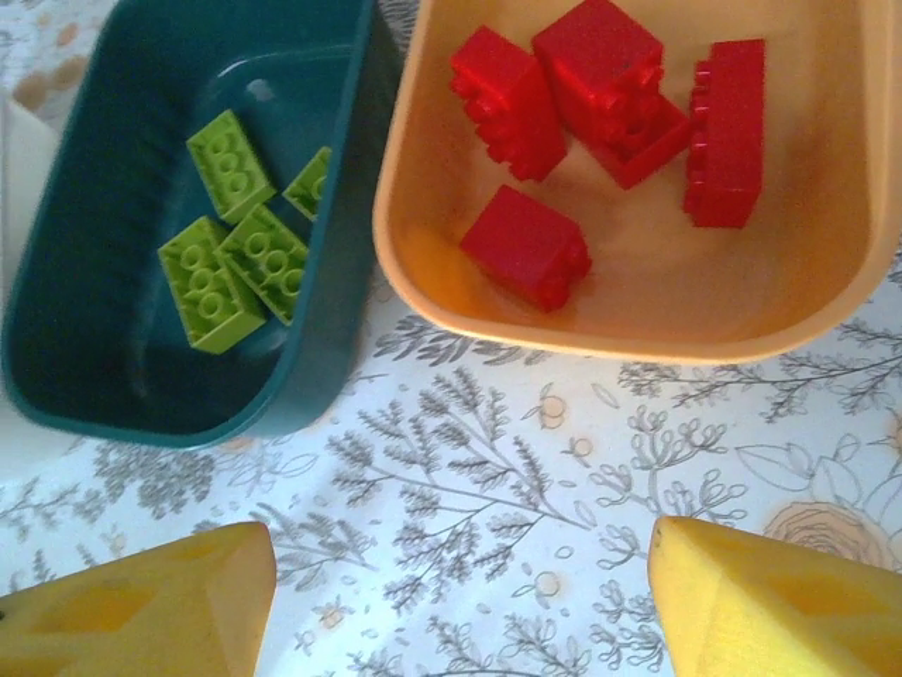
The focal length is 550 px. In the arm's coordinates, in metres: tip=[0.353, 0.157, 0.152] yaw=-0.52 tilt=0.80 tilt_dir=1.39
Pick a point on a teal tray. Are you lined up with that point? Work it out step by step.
Teal tray: at (86, 351)
Where the gripper would land if lowered vertically: (571, 527)
Gap right in the picture ≈ -0.233 m
Gap up in the picture ≈ 0.088 m
Picture right, in the arm's axes = (cos(yaw), sin(yaw)) = (cos(-0.52), sin(-0.52)) = (0.868, -0.497)
Picture up, in the arm's axes = (-sin(yaw), cos(yaw)) = (0.497, 0.868)
Move = gap right × picture right + gap up × picture up = -0.233 × (0.868, -0.497) + 0.088 × (0.497, 0.868) = (-0.159, 0.192) m
New position = tip + move = (0.353, 0.157) + (-0.159, 0.192) = (0.194, 0.349) m
Length of the move = √((-0.159)² + 0.192²) = 0.249 m
Lined up (within 0.02 m)? 0.249 ≥ 0.02, so no
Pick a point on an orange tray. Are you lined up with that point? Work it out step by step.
Orange tray: at (423, 288)
Where the gripper would land if lowered vertically: (571, 527)
Gap right in the picture ≈ -0.039 m
Gap up in the picture ≈ 0.084 m
Picture right, in the arm's axes = (cos(yaw), sin(yaw)) = (cos(-0.52), sin(-0.52)) = (0.868, -0.497)
Picture up, in the arm's axes = (-sin(yaw), cos(yaw)) = (0.497, 0.868)
Move = gap right × picture right + gap up × picture up = -0.039 × (0.868, -0.497) + 0.084 × (0.497, 0.868) = (0.008, 0.092) m
New position = tip + move = (0.353, 0.157) + (0.008, 0.092) = (0.361, 0.249) m
Length of the move = √(0.008² + 0.092²) = 0.092 m
Lined up (within 0.02 m)? 0.092 ≥ 0.02, so no
